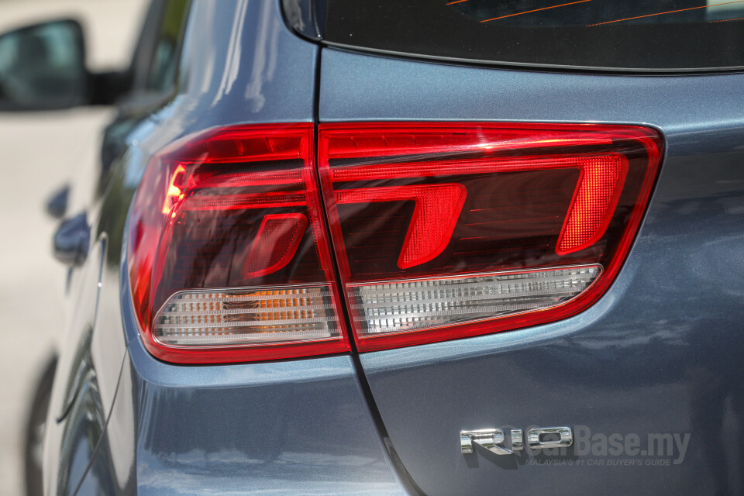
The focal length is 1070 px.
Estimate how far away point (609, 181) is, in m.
0.82
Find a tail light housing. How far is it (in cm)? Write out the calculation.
Pixel: (384, 235)
Opposite edges: (128, 262), (647, 200)
Span in pixels = √((647 − 128)² + (262 − 200)²) = 523 px
Physical span ≈ 41.1 cm
Depth = focal length × physical span / span in pixels = 1070 × 41.1 / 523 = 84.1 cm
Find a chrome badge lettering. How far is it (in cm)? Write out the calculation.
Pixel: (516, 439)
Opposite edges: (459, 442), (573, 437)
Span in pixels = √((573 − 459)² + (442 − 437)²) = 114 px
Physical span ≈ 8.9 cm
Depth = focal length × physical span / span in pixels = 1070 × 8.9 / 114 = 83.5 cm
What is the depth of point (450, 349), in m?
0.84
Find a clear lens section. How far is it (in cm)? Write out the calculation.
Pixel: (463, 297)
Opposite edges: (353, 311), (600, 272)
Span in pixels = √((600 − 353)² + (311 − 272)²) = 250 px
Physical span ≈ 19.8 cm
Depth = focal length × physical span / span in pixels = 1070 × 19.8 / 250 = 84.7 cm
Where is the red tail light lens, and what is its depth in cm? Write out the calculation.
Pixel: (479, 222)
Opposite edges: (335, 243), (649, 194)
Span in pixels = √((649 − 335)² + (243 − 194)²) = 318 px
Physical span ≈ 24.8 cm
Depth = focal length × physical span / span in pixels = 1070 × 24.8 / 318 = 83.4 cm
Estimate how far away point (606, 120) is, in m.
0.82
